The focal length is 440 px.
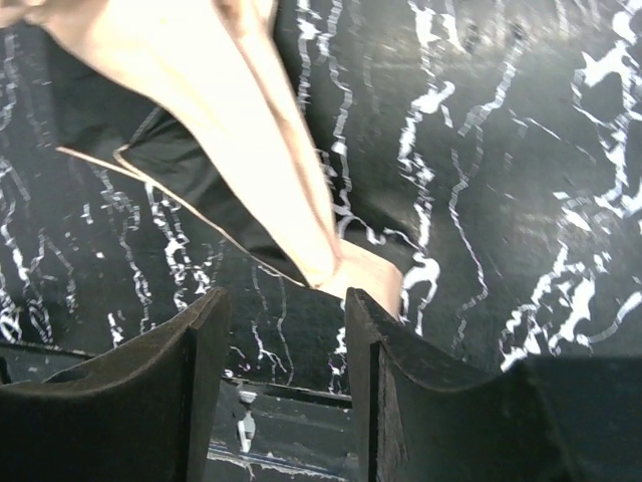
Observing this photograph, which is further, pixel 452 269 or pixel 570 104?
pixel 452 269

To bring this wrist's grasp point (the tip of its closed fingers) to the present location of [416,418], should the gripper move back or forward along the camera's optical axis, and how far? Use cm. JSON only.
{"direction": "back", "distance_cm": 9.0}

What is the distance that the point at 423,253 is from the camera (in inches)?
10.53

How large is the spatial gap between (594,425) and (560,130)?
0.233 metres

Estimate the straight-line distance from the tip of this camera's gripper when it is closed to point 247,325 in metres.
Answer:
0.185

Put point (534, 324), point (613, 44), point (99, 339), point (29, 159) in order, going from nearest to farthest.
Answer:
point (613, 44), point (534, 324), point (29, 159), point (99, 339)

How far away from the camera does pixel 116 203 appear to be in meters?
0.328

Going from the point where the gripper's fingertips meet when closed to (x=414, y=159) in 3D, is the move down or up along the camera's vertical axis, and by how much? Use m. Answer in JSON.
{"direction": "up", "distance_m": 0.066}

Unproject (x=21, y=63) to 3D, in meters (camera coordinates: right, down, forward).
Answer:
(-0.225, -0.133, 0.318)

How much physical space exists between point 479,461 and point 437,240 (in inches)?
8.78

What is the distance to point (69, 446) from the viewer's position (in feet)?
0.171

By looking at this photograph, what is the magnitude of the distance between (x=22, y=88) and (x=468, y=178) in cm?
33.2

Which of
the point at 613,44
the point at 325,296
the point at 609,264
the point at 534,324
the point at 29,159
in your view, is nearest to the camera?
the point at 613,44

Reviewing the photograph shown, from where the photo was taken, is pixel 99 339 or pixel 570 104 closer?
pixel 570 104

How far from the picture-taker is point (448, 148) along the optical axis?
9.67 inches

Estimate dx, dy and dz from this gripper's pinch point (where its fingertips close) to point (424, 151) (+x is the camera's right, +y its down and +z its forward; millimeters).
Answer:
(71, -70, 101)

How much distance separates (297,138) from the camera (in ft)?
0.717

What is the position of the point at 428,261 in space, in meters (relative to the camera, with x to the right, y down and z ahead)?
(0.066, 0.013, 0.268)

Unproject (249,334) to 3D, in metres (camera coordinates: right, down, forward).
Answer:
(-0.054, 0.071, 0.326)

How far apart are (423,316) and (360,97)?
0.460 feet

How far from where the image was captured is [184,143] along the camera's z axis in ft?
0.949

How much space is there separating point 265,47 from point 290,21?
0.146 ft

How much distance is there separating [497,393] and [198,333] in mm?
79

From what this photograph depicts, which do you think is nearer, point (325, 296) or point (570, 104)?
point (570, 104)

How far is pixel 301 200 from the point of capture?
219 millimetres

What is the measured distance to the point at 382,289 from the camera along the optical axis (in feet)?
0.792

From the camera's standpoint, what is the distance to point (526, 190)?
24.0 centimetres
